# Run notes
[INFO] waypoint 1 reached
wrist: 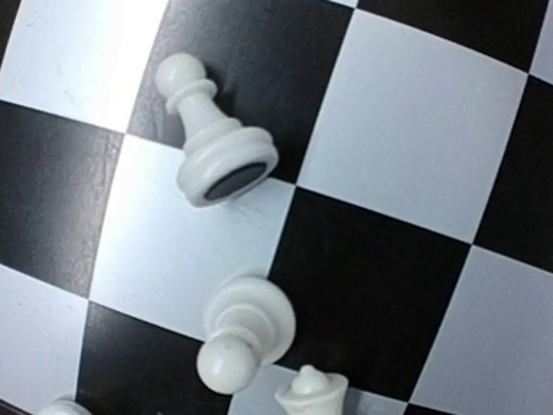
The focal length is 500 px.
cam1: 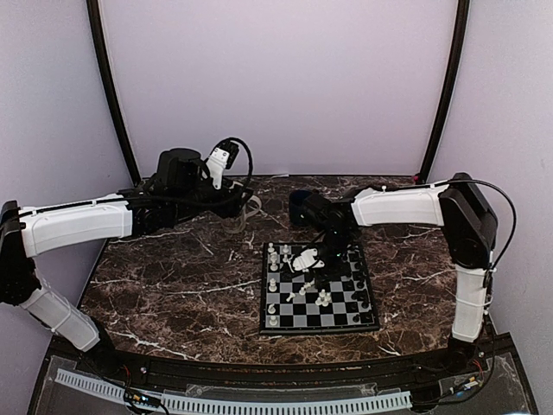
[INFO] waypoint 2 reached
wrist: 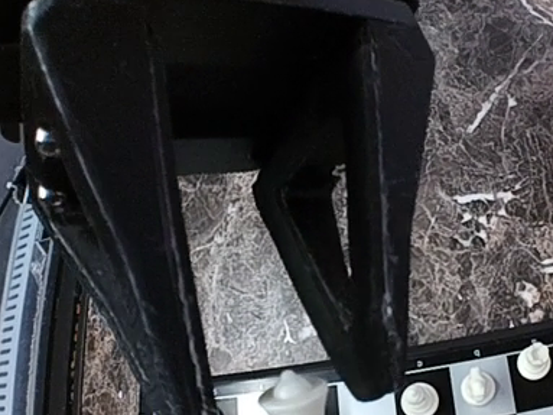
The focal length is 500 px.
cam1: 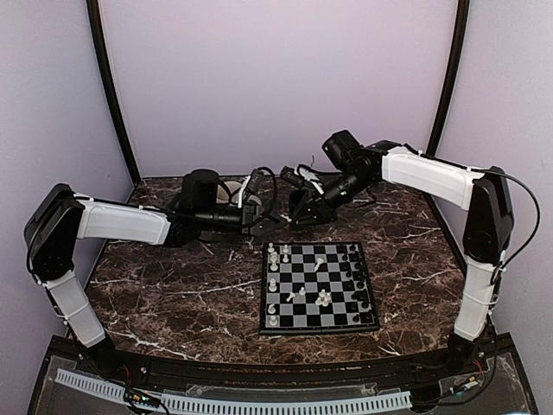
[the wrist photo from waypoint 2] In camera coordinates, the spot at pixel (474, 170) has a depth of 308 millimetres.
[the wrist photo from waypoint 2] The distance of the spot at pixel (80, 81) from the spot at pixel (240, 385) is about 247 millimetres.
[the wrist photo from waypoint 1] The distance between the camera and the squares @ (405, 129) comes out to 79 millimetres.
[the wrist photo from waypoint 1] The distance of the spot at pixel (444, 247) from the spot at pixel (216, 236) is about 39 millimetres.
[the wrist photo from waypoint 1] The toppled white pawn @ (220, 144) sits 69 millimetres from the camera.
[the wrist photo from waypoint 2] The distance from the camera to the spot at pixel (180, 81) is 109 millimetres.
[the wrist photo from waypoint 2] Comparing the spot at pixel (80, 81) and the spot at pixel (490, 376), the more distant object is the spot at pixel (490, 376).
